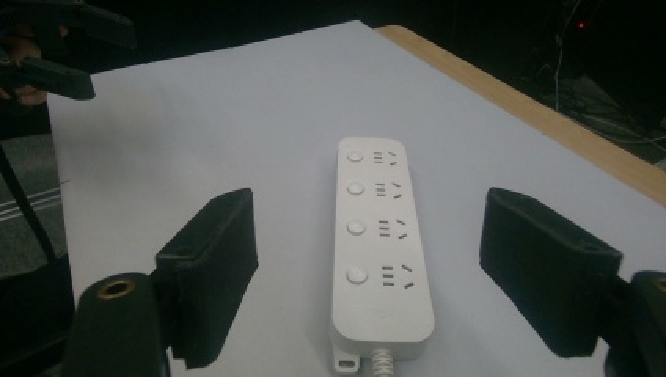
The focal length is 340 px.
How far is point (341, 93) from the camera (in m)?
0.463
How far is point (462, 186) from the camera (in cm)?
35.0
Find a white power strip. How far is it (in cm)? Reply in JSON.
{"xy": [382, 318], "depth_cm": 21.9}
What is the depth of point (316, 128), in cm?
40.8
